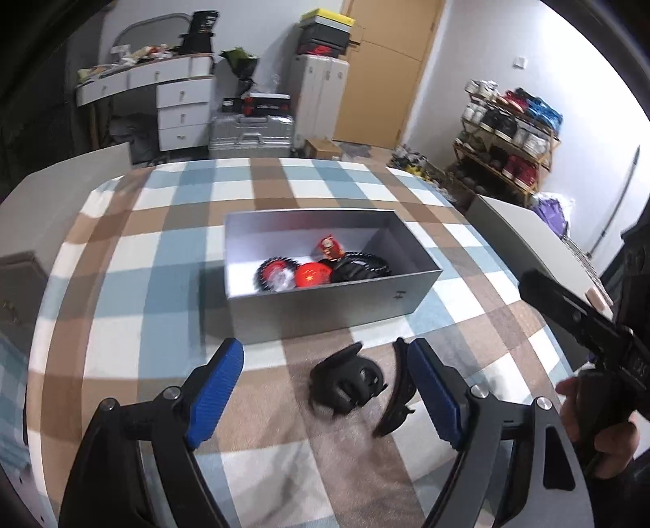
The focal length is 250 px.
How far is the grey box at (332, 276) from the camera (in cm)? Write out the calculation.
Actual size: about 11.5 cm
Opposite edges: (327, 208), (337, 328)
Size in pixels = sqrt((337 - 327)^2 + (328 - 208)^2) = 120 px
Depth = focal length * actual size / size in pixels = 250 * 11.5 / 120 = 24.0 cm
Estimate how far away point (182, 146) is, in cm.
124.2
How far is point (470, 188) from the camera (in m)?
1.344
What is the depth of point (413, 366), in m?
0.103
